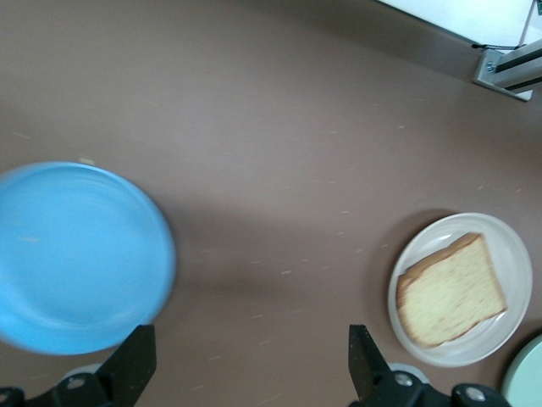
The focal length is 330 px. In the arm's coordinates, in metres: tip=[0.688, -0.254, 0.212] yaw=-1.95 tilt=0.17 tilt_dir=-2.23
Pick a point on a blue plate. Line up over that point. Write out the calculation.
Blue plate: pixel (76, 254)
Spot straight below the gripper: (234, 235)
Error right in the picture ≈ -0.170 m
Error up in the picture ≈ -0.011 m
Picture right, in the arm's axes = (cos(yaw), sin(yaw)) = (cos(-1.95), sin(-1.95)) = (-0.370, -0.929)
Picture up, in the arm's axes = (-sin(yaw), cos(yaw)) = (0.929, -0.370)
Move = error right * picture right + error up * picture up = -0.170 * (-0.370, -0.929) + (-0.011) * (0.929, -0.370) = (0.053, 0.162) m
Goal = tip + move = (0.688, -0.254) + (0.053, 0.162) = (0.741, -0.092) m
Distance to move = sqrt(0.053^2 + 0.162^2) = 0.170 m
Already lined up (within 0.02 m)? 0.170 >= 0.02, so no
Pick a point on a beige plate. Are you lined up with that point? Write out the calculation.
Beige plate: pixel (517, 263)
Spot straight below the gripper: (234, 235)
Error right in the picture ≈ 0.370 m
Error up in the picture ≈ -0.053 m
Picture right, in the arm's axes = (cos(yaw), sin(yaw)) = (cos(-1.95), sin(-1.95)) = (-0.370, -0.929)
Picture up, in the arm's axes = (-sin(yaw), cos(yaw)) = (0.929, -0.370)
Move = error right * picture right + error up * picture up = 0.370 * (-0.370, -0.929) + (-0.053) * (0.929, -0.370) = (-0.186, -0.324) m
Goal = tip + move = (0.688, -0.254) + (-0.186, -0.324) = (0.502, -0.578) m
Distance to move = sqrt((-0.186)^2 + (-0.324)^2) = 0.374 m
Lined up (within 0.02 m)? 0.374 >= 0.02, so no
